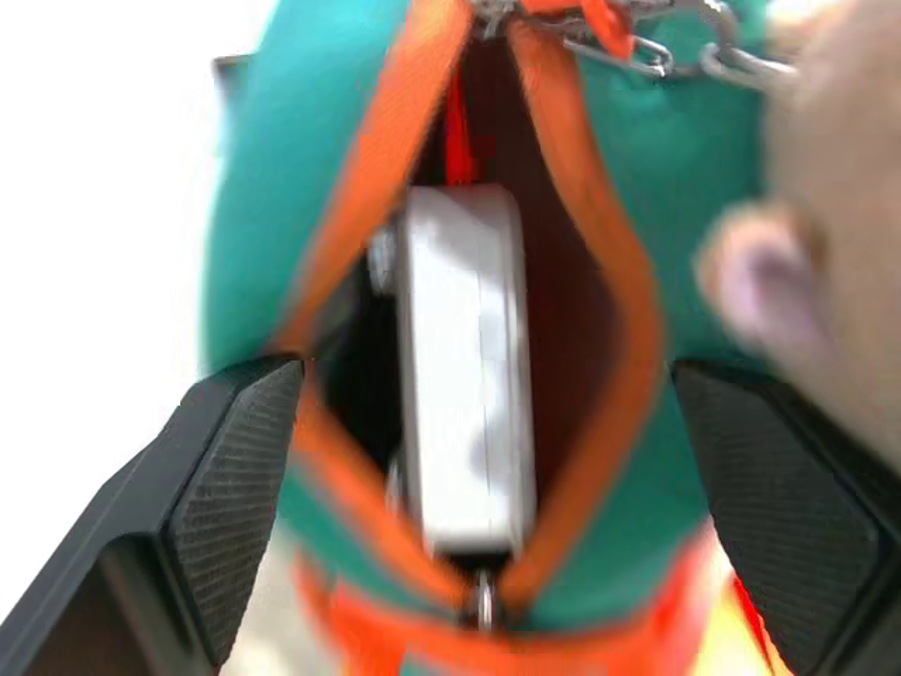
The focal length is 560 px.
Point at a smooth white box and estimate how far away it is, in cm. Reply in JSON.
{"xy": [465, 380], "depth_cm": 11.0}
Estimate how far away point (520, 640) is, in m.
0.122
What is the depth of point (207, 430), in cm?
6.8
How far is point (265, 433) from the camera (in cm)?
8.3
